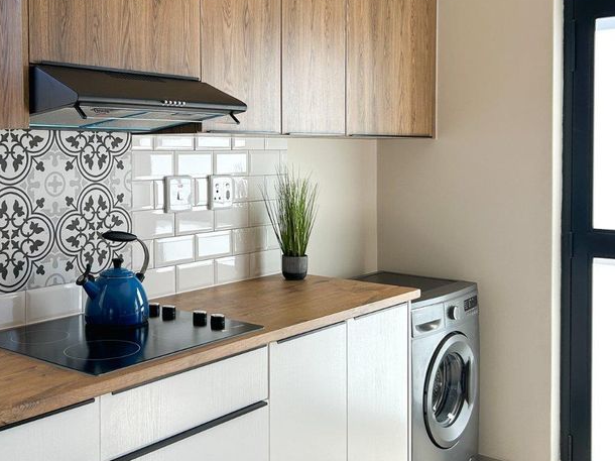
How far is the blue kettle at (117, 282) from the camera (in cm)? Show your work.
Endpoints: (114, 230), (114, 328)
True size ≈ 28.8 cm
Apparent size = 328 − 230 = 98 px
Focal length ≈ 740 px
Depth = focal length × true size / apparent size = 740 × 28.8 / 98 = 217.5 cm
